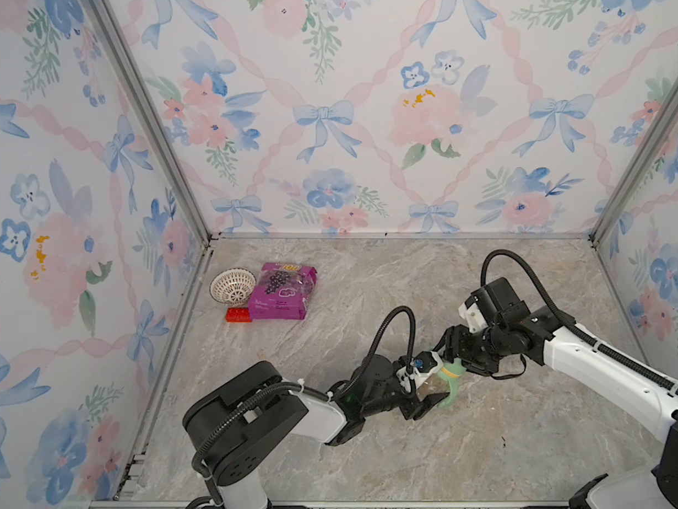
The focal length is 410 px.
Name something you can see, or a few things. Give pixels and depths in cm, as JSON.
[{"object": "purple snack bag", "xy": [281, 290], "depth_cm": 102.3}, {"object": "white mesh basket", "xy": [233, 285], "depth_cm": 109.6}, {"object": "red toy brick", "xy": [233, 314], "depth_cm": 104.2}]
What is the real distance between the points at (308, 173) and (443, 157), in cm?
36.3
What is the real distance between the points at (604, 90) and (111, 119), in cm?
108.2
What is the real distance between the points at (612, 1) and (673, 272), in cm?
60.0
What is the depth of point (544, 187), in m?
1.149
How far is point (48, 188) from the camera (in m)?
0.667
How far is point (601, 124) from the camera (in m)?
0.998
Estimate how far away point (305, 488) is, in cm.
80.5
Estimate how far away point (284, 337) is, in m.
1.019
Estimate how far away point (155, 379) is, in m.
0.999
